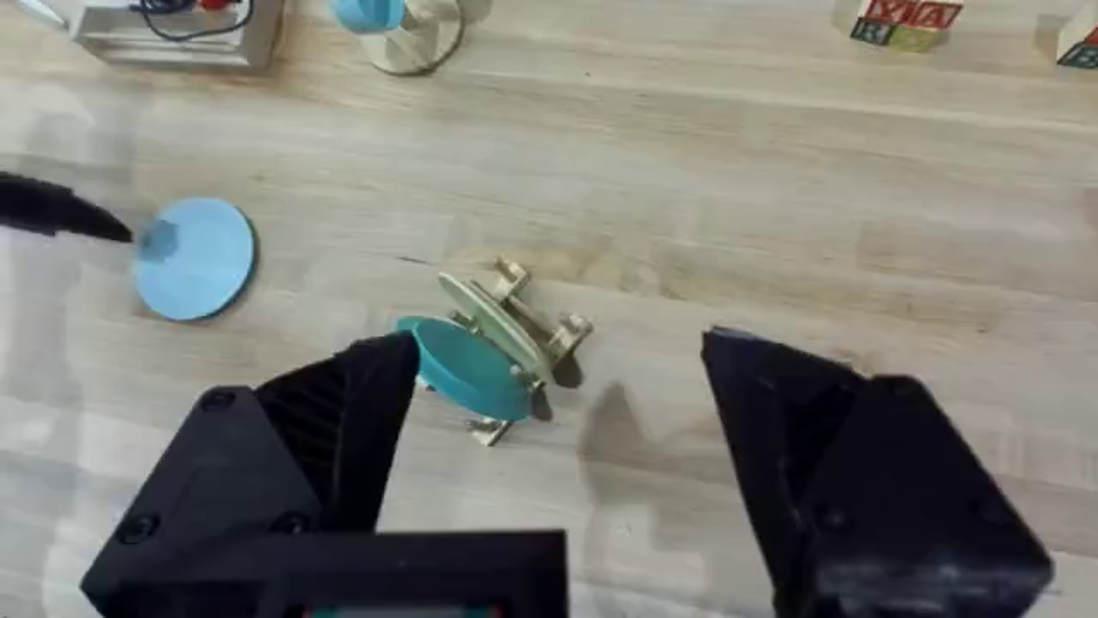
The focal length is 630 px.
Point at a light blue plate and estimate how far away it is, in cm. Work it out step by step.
Position in the image: (196, 246)
Endpoints: (147, 305), (239, 213)
Size in pixels = sqrt((239 - 147)**2 + (305 - 213)**2) = 130 px
True size ~ 11.7 cm
Distance from the camera = focal length * true size / size in pixels = 630 * 11.7 / 130 = 56.7 cm
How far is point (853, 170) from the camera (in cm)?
51.1
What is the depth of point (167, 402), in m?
0.551
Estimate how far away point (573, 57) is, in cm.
56.9
